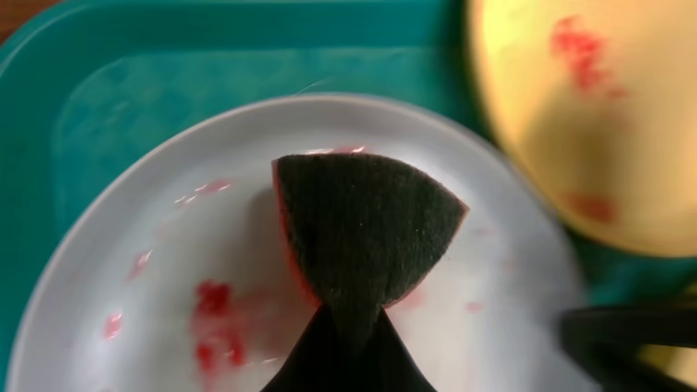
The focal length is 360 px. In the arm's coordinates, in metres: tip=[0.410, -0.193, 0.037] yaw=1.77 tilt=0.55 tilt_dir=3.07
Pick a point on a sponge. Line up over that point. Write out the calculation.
Sponge: at (364, 228)
Going straight down, the gripper lands at: (346, 322)
Offset right in the picture ≈ 0.001 m
Offset up in the picture ≈ 0.025 m
Picture right, in the arm's axes = (cos(yaw), sin(yaw)) = (cos(1.77), sin(1.77)) = (-0.198, 0.980)
Picture up, in the arm's axes = (-sin(yaw), cos(yaw)) = (-0.980, -0.198)
Move = offset right × picture right + offset up × picture up = 0.001 × (-0.198, 0.980) + 0.025 × (-0.980, -0.198) = (-0.025, -0.004) m
Target = tip + move = (0.410, -0.193) + (-0.025, -0.004) = (0.385, -0.197) m
Length of the move = √((-0.025)² + (-0.004)²) = 0.025 m
Lined up already (within 0.02 m)? 0.025 ≥ 0.02, so no
